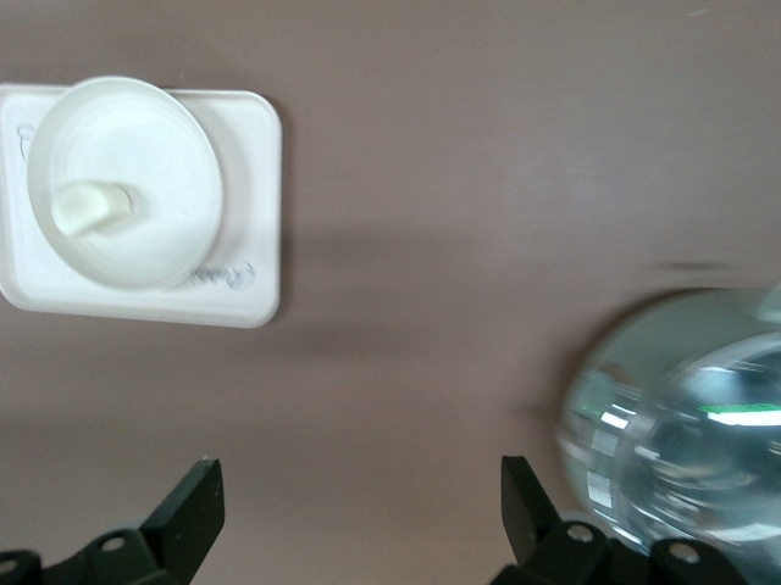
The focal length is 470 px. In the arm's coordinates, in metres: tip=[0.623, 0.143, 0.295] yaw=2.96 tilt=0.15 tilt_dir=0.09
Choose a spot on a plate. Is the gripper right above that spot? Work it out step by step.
Plate: at (115, 131)
Spot straight below the gripper: (423, 308)
Error right in the image: about -0.298 m
Error up in the image: about 0.175 m
Image right, in the arm's axes = (cos(yaw), sin(yaw)) = (cos(2.96), sin(2.96)) = (-0.984, 0.181)
Image up, in the arm's axes = (-sin(yaw), cos(yaw)) = (-0.181, -0.984)
Move = error right * image right + error up * image up = -0.298 * (-0.984, 0.181) + 0.175 * (-0.181, -0.984) = (0.262, -0.226) m
Goal = tip + move = (0.623, 0.143) + (0.262, -0.226) = (0.885, -0.083) m
Distance to move = sqrt(0.262^2 + (-0.226)^2) = 0.346 m
Lined up (within 0.02 m)? 0.346 >= 0.02, so no
